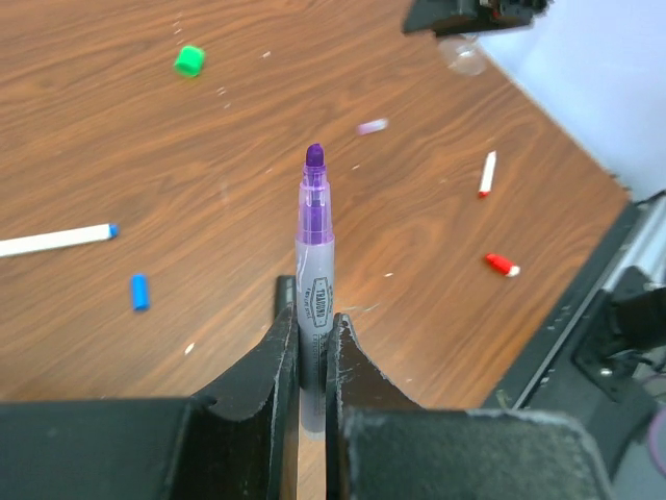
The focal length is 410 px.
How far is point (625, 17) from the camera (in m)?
0.57
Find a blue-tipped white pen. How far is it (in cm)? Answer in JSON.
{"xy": [57, 240], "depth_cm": 35.0}
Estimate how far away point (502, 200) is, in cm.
54.3
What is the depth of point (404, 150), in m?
0.53
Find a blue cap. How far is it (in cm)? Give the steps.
Location: (138, 292)
Endpoints: (138, 274), (141, 310)
Span in the image = √((141 − 138)² + (310 − 274)²) = 36 px
Real span ≈ 3.2 cm
Depth = focal length × real span ÷ span in the image = 410 × 3.2 ÷ 36 = 36.4 cm
